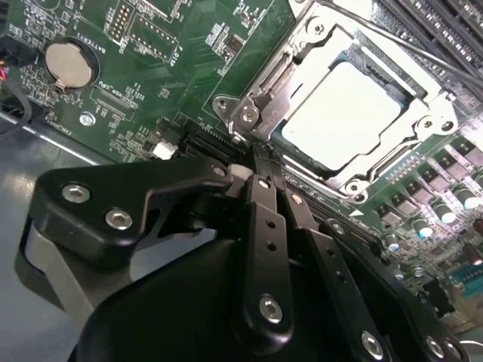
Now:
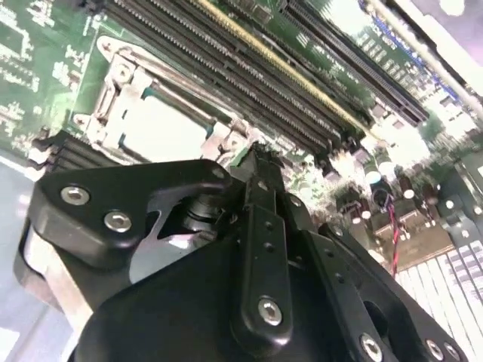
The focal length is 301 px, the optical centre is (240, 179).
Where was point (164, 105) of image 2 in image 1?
[359, 74]
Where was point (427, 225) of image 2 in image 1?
out of view
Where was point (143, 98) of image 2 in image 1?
[331, 66]
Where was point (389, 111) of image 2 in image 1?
out of view
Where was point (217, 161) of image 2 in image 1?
[397, 150]
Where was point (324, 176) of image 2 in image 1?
out of view
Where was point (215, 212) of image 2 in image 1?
moved
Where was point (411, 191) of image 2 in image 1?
out of view
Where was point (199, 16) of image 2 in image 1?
out of view
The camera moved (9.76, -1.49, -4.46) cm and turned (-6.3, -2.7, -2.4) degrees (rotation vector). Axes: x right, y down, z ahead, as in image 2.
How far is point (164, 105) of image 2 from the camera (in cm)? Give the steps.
In image 1: (359, 74)
Lens distortion: small
Without the rotation = (359, 74) rotated by (6.3, 2.7, 2.4) degrees = (387, 38)
Shift in x = 387 - 164 = 223 px
Pixels from centre = 387 - 240 = 147 px
Depth = (focal length * move right - pixels from centre * move ahead) / shift = (301 * 9.76 - 147 * (-4.46)) / 223 = (2937.76 - (-655.62)) / 223 = 3593.38 / 223 = 16.1 cm
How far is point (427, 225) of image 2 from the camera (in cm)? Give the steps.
In image 1: out of view, so can't triangulate
Depth by eye ≈ 18.4 cm
